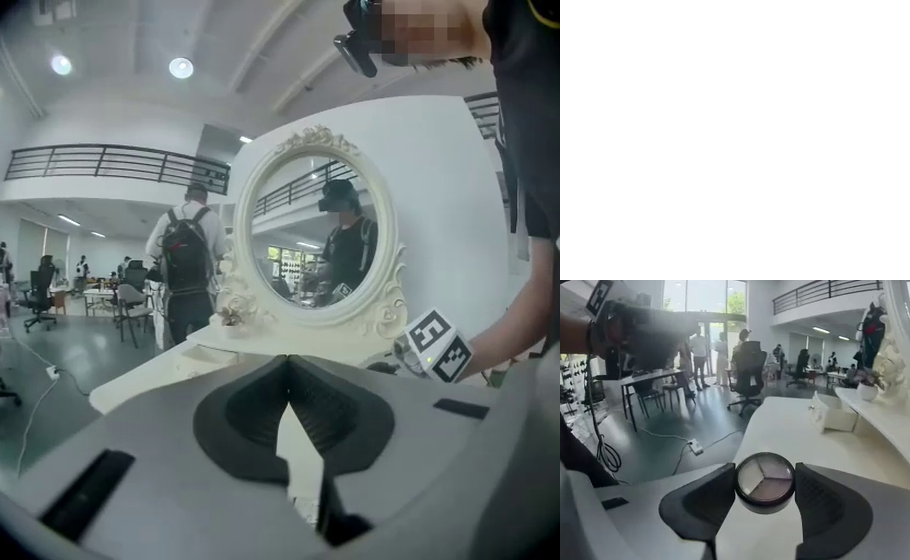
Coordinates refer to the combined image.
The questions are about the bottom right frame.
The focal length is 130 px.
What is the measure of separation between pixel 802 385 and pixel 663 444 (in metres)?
3.888

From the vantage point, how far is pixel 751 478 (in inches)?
4.21

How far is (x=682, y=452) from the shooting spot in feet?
4.744

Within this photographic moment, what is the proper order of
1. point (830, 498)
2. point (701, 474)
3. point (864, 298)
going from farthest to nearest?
point (864, 298) > point (701, 474) > point (830, 498)

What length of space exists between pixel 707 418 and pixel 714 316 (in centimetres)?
405.9

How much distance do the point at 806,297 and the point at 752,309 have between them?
2109 millimetres

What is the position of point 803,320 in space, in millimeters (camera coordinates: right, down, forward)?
(2187, -3431, 3262)

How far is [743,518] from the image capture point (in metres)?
0.163

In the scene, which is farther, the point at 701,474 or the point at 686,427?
the point at 686,427

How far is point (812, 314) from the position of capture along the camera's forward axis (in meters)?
2.742

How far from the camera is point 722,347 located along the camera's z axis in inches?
139.95

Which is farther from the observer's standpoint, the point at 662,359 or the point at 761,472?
the point at 662,359

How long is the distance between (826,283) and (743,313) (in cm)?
314.9

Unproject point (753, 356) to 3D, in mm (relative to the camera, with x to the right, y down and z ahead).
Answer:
(234, -921, 1754)

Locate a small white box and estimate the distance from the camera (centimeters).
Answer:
(835,412), 27.9 centimeters

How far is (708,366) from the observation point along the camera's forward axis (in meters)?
4.397

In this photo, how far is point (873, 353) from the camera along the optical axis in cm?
47.1

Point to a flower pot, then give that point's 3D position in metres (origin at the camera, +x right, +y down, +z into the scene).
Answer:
(868, 389), at (0.359, -0.071, 0.234)

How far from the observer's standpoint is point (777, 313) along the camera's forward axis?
3956mm
